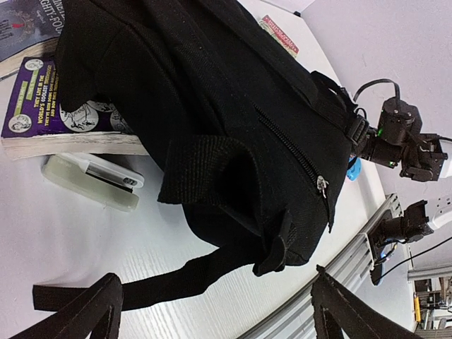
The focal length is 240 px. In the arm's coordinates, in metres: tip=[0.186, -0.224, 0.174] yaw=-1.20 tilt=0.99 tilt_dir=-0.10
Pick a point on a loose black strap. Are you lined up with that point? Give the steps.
Loose black strap: at (177, 282)
Going straight down, the gripper lands at: (128, 266)
Offset right in the picture ≈ 0.011 m
Offset up in the picture ≈ -0.004 m
Picture right, in the arm's axes = (cos(yaw), sin(yaw)) = (cos(-1.20), sin(-1.20)) = (0.362, -0.932)
Picture up, in the arm's axes = (-sin(yaw), cos(yaw)) = (0.932, 0.362)
Move = offset right * picture right + offset up * picture up = 0.011 * (0.362, -0.932) + (-0.004) * (0.932, 0.362) = (0.000, -0.012) m
Goal = tip + move = (0.186, -0.224) + (0.000, -0.012) = (0.186, -0.236) m
Length of the move = sqrt(0.000^2 + (-0.012)^2) = 0.012 m
Lined up (within 0.02 m)? 0.012 < 0.02, so yes
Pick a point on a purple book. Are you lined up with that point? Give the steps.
Purple book: at (49, 99)
Going straight down, the gripper lands at: (128, 266)
Offset right in the picture ≈ -0.116 m
Offset up in the picture ≈ 0.149 m
Picture right, in the arm's axes = (cos(yaw), sin(yaw)) = (cos(-1.20), sin(-1.20)) = (0.362, -0.932)
Picture up, in the arm's axes = (-sin(yaw), cos(yaw)) = (0.932, 0.362)
Move = offset right * picture right + offset up * picture up = -0.116 * (0.362, -0.932) + 0.149 * (0.932, 0.362) = (0.097, 0.162) m
Goal = tip + move = (0.186, -0.224) + (0.097, 0.162) = (0.283, -0.062) m
Length of the move = sqrt(0.097^2 + 0.162^2) = 0.189 m
Lined up (within 0.02 m)? 0.189 >= 0.02, so no
